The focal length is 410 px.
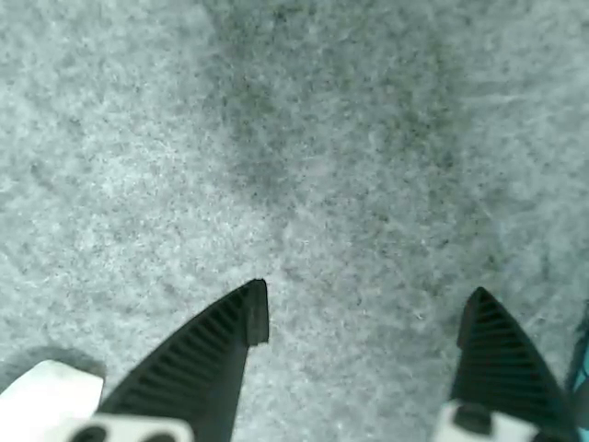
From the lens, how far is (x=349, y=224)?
0.483 ft

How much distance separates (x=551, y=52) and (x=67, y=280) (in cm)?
17.8

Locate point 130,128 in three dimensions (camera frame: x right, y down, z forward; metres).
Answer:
(-0.051, -0.030, 0.131)

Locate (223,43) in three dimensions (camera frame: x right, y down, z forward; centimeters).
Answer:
(-2.0, -5.2, 12.1)

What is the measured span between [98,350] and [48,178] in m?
0.073

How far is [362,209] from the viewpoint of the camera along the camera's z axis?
145 millimetres

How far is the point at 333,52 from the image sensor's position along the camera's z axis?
12.3 cm

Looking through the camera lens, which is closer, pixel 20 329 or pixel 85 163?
pixel 85 163

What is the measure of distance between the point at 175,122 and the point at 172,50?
2.1 cm

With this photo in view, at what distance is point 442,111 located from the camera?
0.433ft

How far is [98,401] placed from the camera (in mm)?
179

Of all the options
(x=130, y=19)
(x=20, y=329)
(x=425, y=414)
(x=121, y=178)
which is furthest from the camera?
(x=425, y=414)

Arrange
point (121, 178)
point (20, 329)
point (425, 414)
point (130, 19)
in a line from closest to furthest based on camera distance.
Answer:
point (130, 19) → point (121, 178) → point (20, 329) → point (425, 414)

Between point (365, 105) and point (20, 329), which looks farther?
point (20, 329)

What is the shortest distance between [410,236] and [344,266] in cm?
2.6

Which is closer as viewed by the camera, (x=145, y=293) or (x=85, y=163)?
(x=85, y=163)

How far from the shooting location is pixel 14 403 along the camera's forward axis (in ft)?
0.589

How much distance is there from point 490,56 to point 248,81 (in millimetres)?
73

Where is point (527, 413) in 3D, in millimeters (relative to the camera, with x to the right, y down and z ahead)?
(44, 36, 78)

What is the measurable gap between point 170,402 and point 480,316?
80mm

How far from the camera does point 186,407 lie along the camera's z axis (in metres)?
0.084

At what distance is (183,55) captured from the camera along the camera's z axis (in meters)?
0.122

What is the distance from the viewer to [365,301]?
16.2 centimetres
